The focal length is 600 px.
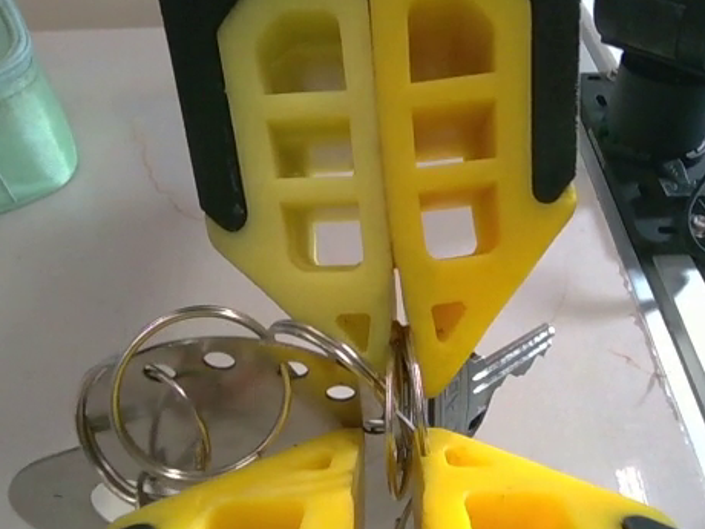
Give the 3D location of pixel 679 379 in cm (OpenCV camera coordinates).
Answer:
(15.2, 5.3, 27.4)

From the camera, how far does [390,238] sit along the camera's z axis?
8.2 centimetres

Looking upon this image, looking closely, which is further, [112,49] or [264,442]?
[112,49]

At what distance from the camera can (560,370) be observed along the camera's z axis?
0.927ft

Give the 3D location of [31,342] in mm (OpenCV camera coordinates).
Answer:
(-166, 40, 319)

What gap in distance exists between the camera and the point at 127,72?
0.534m

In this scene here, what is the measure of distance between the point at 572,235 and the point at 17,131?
1.127 ft

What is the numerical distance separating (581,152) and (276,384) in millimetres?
364

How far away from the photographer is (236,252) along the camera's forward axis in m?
0.083

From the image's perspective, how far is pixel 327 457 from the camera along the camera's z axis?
82 mm

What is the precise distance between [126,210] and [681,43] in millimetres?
338

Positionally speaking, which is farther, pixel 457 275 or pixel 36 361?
pixel 36 361

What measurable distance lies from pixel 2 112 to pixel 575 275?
348 millimetres

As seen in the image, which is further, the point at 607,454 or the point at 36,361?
the point at 36,361

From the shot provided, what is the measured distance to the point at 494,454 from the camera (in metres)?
0.081

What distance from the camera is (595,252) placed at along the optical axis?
0.336m

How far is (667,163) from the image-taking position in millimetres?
362
